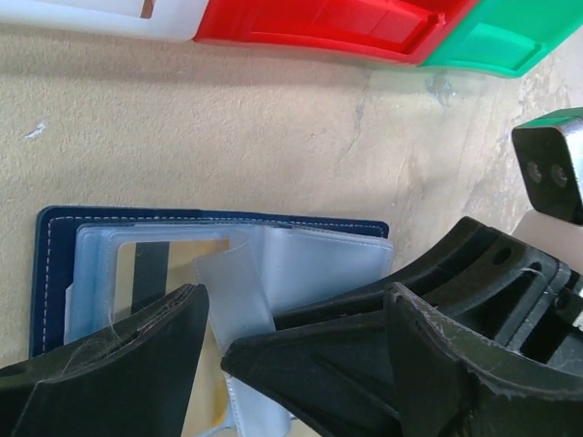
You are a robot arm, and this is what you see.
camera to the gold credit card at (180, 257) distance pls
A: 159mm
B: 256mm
A
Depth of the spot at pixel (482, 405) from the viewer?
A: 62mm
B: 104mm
A
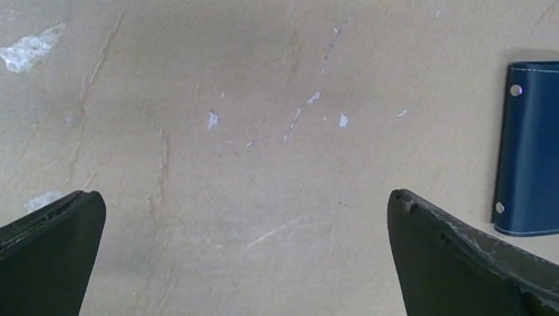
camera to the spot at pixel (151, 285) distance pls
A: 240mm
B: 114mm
A
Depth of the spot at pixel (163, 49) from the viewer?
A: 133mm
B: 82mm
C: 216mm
C
